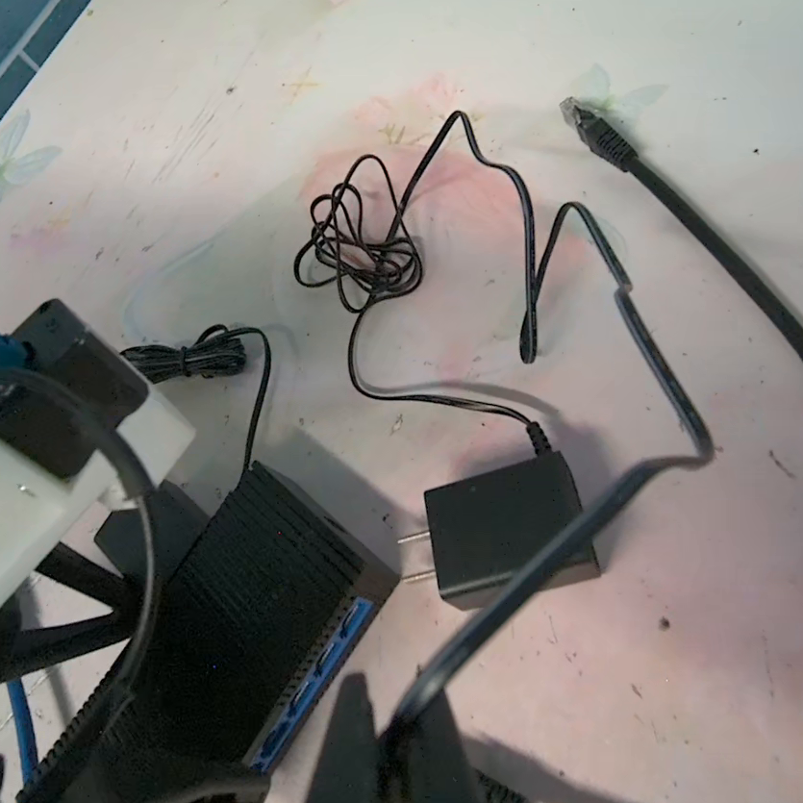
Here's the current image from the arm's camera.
[INFO] the black power adapter located at x=499, y=514 distance from lens: 0.21 metres
[INFO] the black power adapter located at x=499, y=514 estimated length: 0.05 metres
